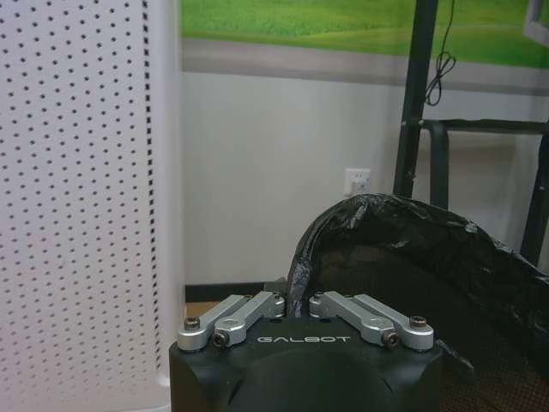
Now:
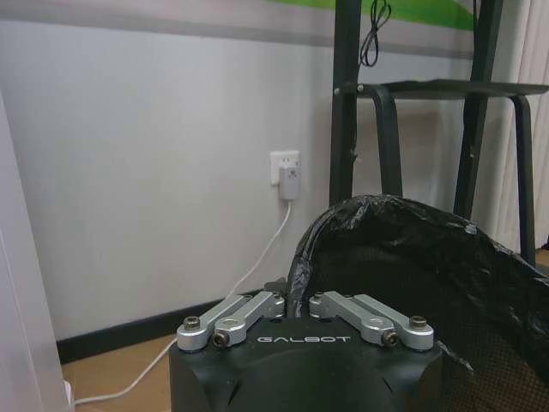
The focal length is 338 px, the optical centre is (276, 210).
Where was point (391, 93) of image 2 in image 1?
[446, 129]
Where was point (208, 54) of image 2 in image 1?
[304, 92]
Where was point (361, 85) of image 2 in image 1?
[422, 120]
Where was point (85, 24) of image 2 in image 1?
[225, 72]
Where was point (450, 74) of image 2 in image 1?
[531, 110]
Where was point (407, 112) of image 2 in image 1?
[478, 144]
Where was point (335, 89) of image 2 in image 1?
[403, 122]
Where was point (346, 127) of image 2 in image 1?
[409, 153]
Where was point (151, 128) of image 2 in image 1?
[258, 143]
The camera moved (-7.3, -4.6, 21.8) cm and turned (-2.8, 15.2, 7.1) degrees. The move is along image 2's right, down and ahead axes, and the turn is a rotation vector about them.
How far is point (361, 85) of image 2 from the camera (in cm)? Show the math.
Match in image 1: (422, 120)
Lens distortion: small
Corrected for the turn = (422, 120) rotated by (2.8, -15.2, -7.1) degrees = (314, 98)
Disparity in x = 314 - 361 = -47 px
Pixels from centre = 314 - 276 = 38 px
Depth = (focal length × move right - pixels from centre × move ahead) / disparity = (338 × (-7.3) - 38 × 21.8) / (-47) = (-2467.4 - 828.4) / (-47) = -3295.8 / (-47) = 70.1 cm
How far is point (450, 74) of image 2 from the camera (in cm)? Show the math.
Match in image 1: (531, 110)
Lens distortion: small
Corrected for the turn = (531, 110) rotated by (2.8, -15.2, -7.1) degrees = (402, 85)
Disparity in x = 402 - 450 = -48 px
Pixels from centre = 402 - 276 = 126 px
Depth = (focal length × move right - pixels from centre × move ahead) / disparity = (338 × (-7.3) - 126 × 21.8) / (-48) = (-2467.4 - 2746.8) / (-48) = -5214.2 / (-48) = 108.6 cm
